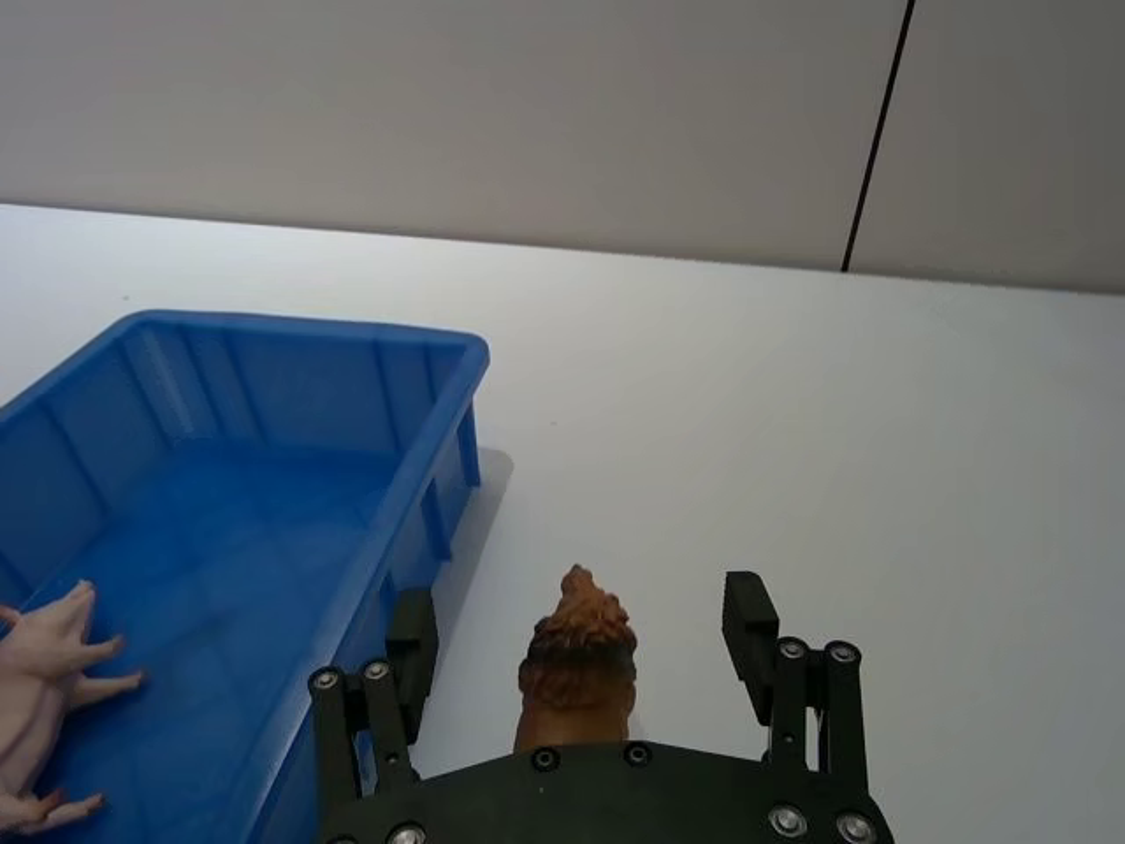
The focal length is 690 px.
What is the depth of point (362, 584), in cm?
20.1
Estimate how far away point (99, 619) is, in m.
0.275
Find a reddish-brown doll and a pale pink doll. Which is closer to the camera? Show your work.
Reddish-brown doll: pixel (575, 660), depth ≈ 18.8 cm
Pale pink doll: pixel (44, 705), depth ≈ 22.1 cm
Comparison: 18.8 < 22.1
Answer: reddish-brown doll
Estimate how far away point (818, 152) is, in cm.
46.6
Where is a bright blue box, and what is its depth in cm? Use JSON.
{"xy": [301, 333], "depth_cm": 31.3}
